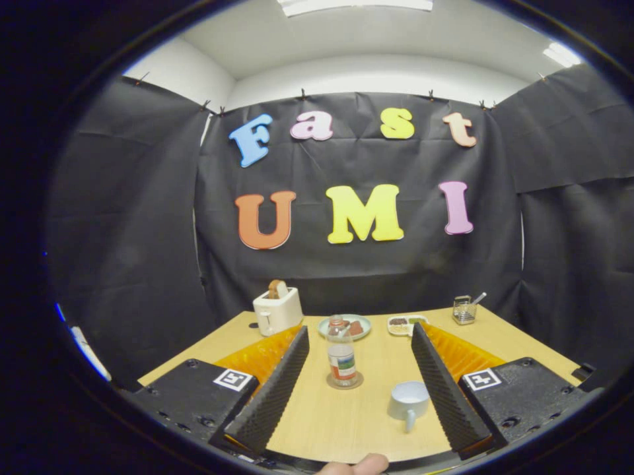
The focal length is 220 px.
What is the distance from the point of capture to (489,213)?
2.734 feet

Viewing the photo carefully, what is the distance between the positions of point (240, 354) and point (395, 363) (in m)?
0.527

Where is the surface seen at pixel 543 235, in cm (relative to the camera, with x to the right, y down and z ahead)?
(105.4, -3.1, 59.4)

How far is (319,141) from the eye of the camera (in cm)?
100.4

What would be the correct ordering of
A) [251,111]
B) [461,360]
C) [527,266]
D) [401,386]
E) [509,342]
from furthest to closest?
[251,111] → [527,266] → [509,342] → [401,386] → [461,360]

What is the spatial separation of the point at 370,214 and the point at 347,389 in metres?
0.791

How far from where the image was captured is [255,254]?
1.014m

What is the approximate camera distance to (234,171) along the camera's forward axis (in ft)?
3.520

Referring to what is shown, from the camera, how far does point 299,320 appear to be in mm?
811

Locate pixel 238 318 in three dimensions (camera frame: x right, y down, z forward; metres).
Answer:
(-0.378, 0.413, 0.880)

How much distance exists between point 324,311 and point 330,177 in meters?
0.707

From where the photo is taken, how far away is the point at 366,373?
1.398ft

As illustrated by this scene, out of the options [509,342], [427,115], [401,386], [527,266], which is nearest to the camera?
[401,386]

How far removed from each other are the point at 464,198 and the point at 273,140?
1.049m

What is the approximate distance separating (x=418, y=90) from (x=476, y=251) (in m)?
1.157

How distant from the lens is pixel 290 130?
1033 millimetres

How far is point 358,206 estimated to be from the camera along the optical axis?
0.954 m

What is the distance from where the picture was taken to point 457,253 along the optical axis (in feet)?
2.813

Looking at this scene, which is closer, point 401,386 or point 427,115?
point 401,386

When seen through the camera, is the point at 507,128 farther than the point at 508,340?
Yes

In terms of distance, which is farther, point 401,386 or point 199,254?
point 199,254

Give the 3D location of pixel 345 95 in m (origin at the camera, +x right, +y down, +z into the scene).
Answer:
(0.109, -0.938, 0.984)

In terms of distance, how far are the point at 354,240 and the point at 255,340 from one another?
2.043 feet
